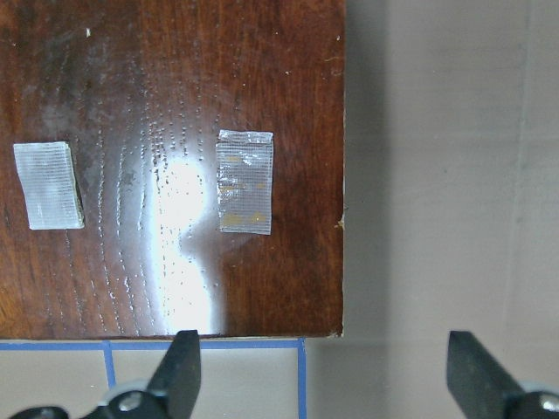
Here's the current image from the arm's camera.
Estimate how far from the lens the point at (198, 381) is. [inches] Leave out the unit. 5.8
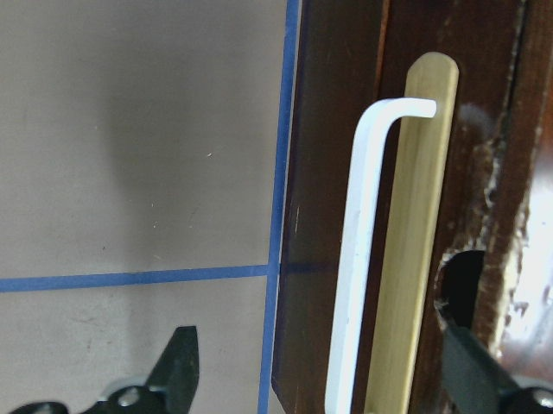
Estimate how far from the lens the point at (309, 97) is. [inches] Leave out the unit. 11.9
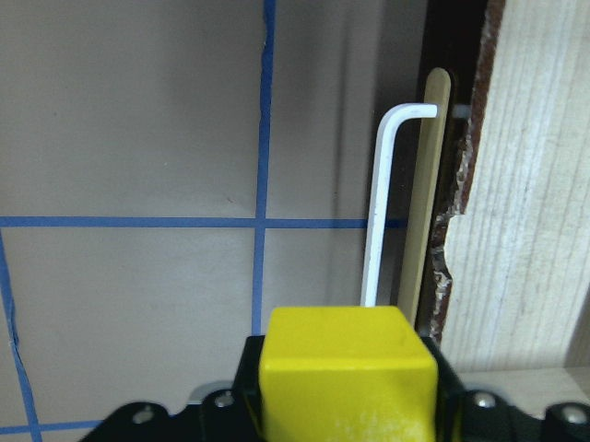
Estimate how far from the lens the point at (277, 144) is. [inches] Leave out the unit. 15.7
